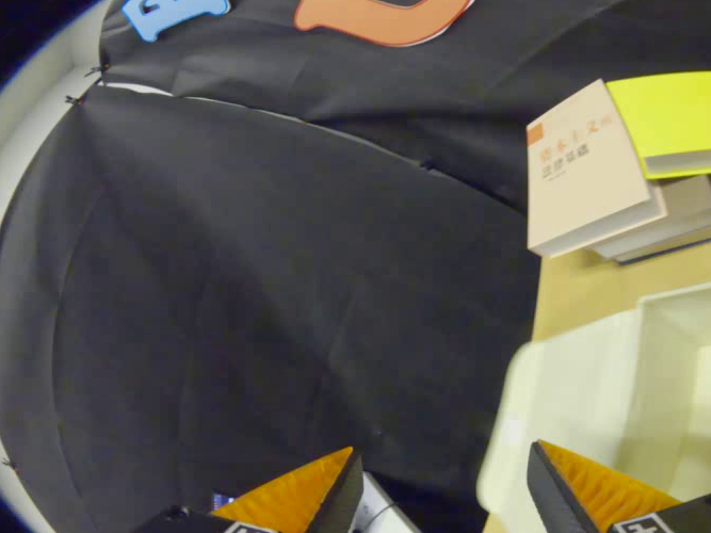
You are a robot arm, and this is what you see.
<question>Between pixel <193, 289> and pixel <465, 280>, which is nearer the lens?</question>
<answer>pixel <193, 289></answer>
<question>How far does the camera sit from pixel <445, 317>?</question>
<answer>roughly 72.5 centimeters</answer>
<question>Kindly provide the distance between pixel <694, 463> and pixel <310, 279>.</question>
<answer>roughly 68.6 centimeters</answer>
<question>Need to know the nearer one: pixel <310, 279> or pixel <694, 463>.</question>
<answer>pixel <694, 463></answer>
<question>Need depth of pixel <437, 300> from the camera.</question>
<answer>roughly 72.7 centimeters</answer>
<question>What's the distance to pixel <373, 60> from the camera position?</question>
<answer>roughly 53.9 centimeters</answer>
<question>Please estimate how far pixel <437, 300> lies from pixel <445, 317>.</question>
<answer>roughly 4.7 centimeters</answer>
